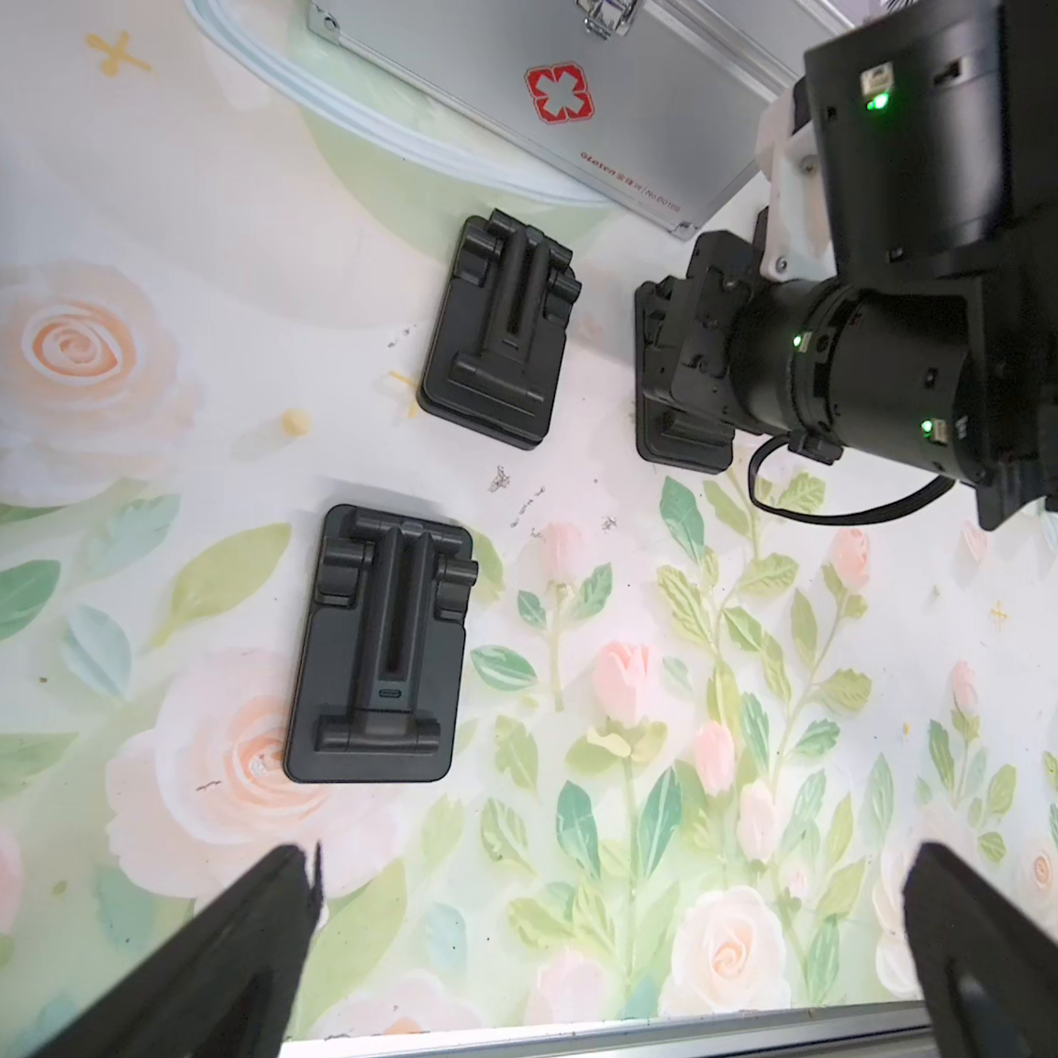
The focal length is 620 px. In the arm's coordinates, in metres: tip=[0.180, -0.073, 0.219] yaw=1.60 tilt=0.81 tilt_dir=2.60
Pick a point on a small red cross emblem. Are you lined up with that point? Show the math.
Small red cross emblem: pixel (558, 82)
Where the gripper would land if it went straight down: (391, 740)
Error right in the picture ≈ 0.065 m
Error up in the picture ≈ 0.321 m
Picture right, in the arm's axes = (cos(yaw), sin(yaw)) = (cos(1.60), sin(1.60)) = (-0.029, 1.000)
Picture up, in the arm's axes = (-sin(yaw), cos(yaw)) = (-1.000, -0.029)
Move = error right × picture right + error up × picture up = 0.065 × (-0.029, 1.000) + 0.321 × (-1.000, -0.029) = (-0.323, 0.056) m
Goal = tip + move = (0.180, -0.073) + (-0.323, 0.056) = (-0.143, -0.017) m
Length of the move = √((-0.323)² + 0.056²) = 0.328 m
Lined up (within 0.02 m)? 0.328 ≥ 0.02, so no
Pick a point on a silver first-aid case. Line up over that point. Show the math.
Silver first-aid case: pixel (631, 89)
Where the gripper would land if it went straight down: (391, 740)
Error right in the picture ≈ 0.101 m
Error up in the picture ≈ 0.318 m
Picture right, in the arm's axes = (cos(yaw), sin(yaw)) = (cos(1.60), sin(1.60)) = (-0.029, 1.000)
Picture up, in the arm's axes = (-sin(yaw), cos(yaw)) = (-1.000, -0.029)
Move = error right × picture right + error up × picture up = 0.101 × (-0.029, 1.000) + 0.318 × (-1.000, -0.029) = (-0.321, 0.092) m
Goal = tip + move = (0.180, -0.073) + (-0.321, 0.092) = (-0.141, 0.019) m
Length of the move = √((-0.321)² + 0.092²) = 0.334 m
Already lined up (within 0.02 m)? 0.334 ≥ 0.02, so no
